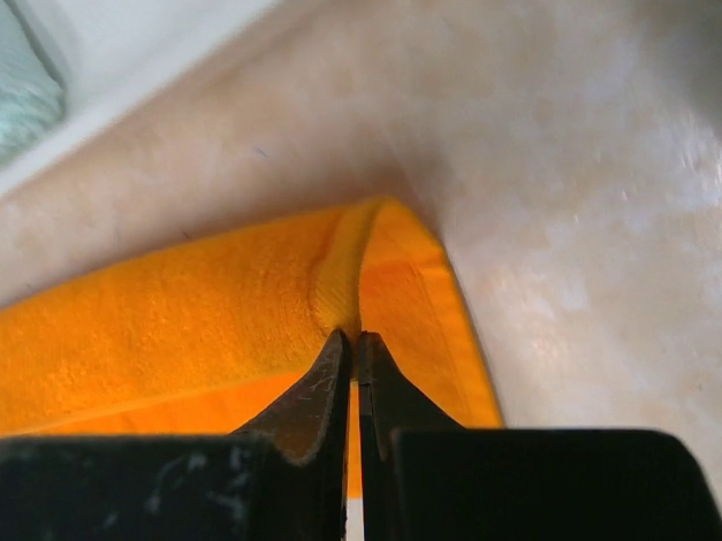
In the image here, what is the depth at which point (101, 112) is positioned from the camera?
0.16m

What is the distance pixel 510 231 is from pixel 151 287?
14.7cm

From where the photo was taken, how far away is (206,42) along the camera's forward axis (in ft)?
0.45

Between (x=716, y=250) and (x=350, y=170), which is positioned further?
(x=350, y=170)

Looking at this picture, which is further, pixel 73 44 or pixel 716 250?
pixel 73 44

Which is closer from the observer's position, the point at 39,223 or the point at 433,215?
the point at 433,215

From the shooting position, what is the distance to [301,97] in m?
0.22

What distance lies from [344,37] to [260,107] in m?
0.05

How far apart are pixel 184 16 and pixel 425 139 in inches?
4.88

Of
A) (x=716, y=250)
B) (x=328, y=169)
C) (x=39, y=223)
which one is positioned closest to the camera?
(x=716, y=250)

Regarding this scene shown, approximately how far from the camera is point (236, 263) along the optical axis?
182 millimetres

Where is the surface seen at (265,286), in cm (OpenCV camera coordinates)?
(-3.2, 0.5, 16.8)

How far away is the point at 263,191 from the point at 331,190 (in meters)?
0.04

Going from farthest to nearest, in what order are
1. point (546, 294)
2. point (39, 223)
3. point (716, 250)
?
1. point (39, 223)
2. point (546, 294)
3. point (716, 250)

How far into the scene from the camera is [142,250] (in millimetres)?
283

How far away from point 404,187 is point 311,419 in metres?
0.15

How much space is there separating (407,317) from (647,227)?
0.334 ft

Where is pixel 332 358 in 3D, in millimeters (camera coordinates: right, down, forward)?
(-7, 20, 115)

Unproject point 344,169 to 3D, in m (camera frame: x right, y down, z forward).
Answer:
(-0.007, -0.044, 0.220)

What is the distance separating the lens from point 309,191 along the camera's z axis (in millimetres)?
230

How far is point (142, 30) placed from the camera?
9.26 inches

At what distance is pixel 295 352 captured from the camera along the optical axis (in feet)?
0.53

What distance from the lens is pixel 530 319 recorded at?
0.685ft
